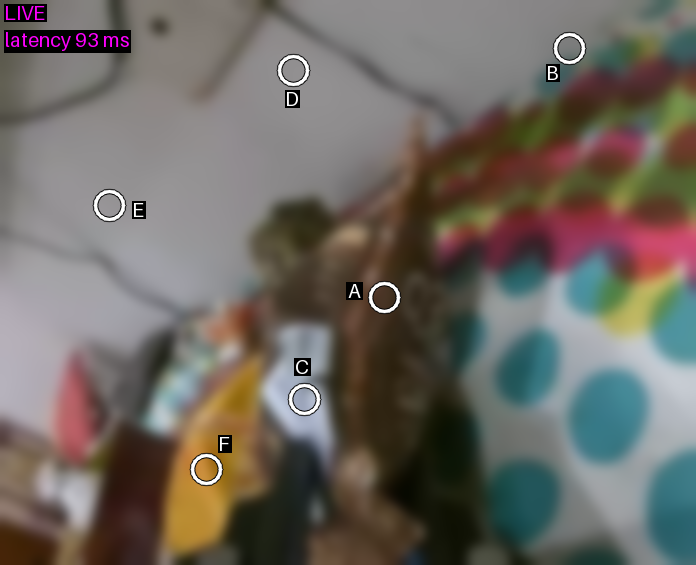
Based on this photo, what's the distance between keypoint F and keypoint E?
about 31 cm
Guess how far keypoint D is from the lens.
about 27 cm
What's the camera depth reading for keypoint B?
about 21 cm
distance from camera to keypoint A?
about 13 cm
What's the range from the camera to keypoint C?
about 13 cm
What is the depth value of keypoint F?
about 19 cm
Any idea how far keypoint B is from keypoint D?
about 14 cm
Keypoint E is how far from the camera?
about 42 cm
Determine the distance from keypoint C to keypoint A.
about 3 cm
